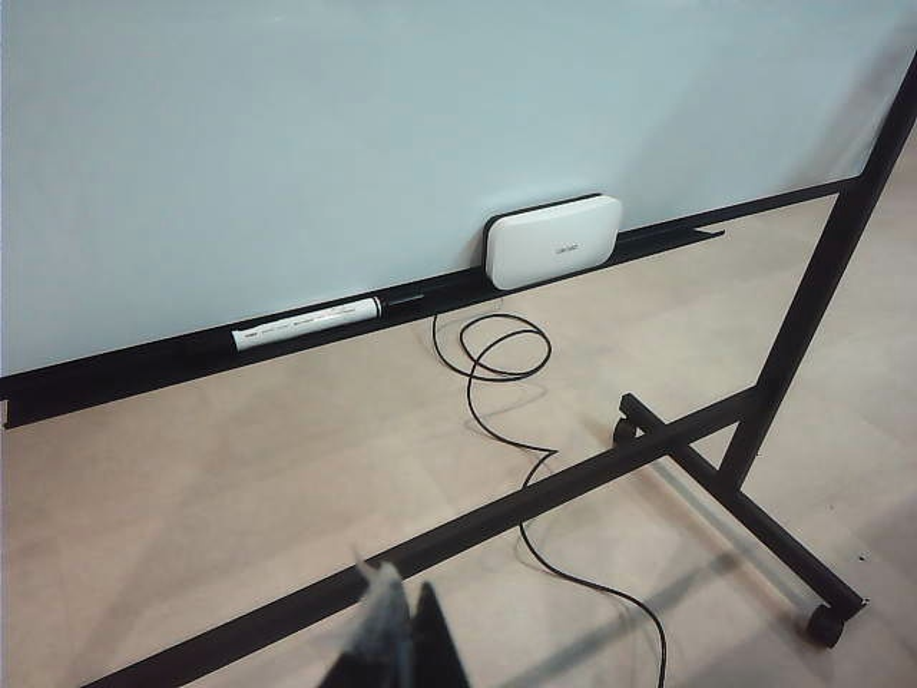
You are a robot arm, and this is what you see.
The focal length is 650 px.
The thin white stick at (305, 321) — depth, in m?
0.470
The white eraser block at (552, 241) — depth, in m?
0.533
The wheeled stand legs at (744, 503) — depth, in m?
1.103
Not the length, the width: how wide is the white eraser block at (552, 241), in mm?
61
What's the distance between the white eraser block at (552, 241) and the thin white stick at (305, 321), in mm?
208
